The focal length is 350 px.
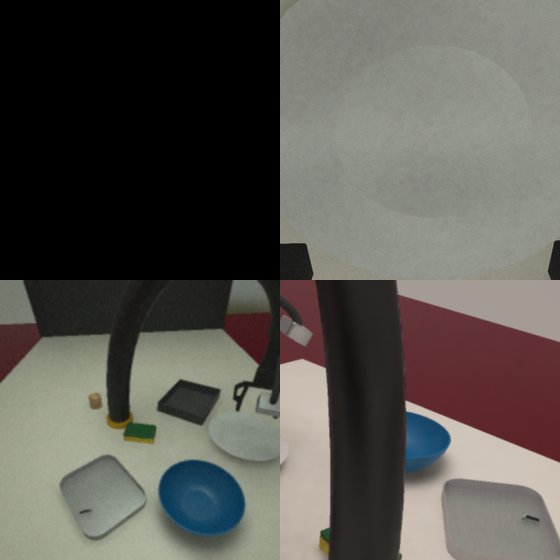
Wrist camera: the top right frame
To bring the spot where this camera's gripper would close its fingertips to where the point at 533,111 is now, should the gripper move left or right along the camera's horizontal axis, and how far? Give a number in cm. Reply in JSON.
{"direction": "right", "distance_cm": 6.3}

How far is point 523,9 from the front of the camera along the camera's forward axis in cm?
16.4

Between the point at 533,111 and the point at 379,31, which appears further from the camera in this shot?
the point at 533,111

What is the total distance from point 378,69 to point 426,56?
0.089ft

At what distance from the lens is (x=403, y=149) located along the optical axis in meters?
0.217

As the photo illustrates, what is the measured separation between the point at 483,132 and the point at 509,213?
6.4 cm

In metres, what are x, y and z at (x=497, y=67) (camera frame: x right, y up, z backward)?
(0.043, 0.040, -0.190)

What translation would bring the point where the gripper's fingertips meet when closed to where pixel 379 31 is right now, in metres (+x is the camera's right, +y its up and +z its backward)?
(-0.024, 0.095, -0.057)

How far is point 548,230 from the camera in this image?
0.231m

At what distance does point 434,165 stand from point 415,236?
5.8cm

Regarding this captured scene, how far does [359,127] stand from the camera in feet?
0.687

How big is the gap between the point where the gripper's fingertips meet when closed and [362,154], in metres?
0.112

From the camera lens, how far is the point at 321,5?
162 millimetres

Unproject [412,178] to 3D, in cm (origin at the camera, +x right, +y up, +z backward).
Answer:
(-0.5, -2.5, -22.8)

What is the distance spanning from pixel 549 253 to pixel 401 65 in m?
0.186

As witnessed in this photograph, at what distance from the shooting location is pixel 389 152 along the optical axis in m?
0.218

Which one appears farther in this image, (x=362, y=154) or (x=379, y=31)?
(x=362, y=154)

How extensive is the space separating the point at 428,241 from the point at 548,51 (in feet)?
0.488

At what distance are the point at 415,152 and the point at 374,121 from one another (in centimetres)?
3.2

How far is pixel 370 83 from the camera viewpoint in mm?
195

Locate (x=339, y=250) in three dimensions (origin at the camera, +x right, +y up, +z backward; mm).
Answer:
(-55, -75, -240)

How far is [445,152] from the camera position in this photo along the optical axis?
0.218 metres

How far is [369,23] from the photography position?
17.2 centimetres
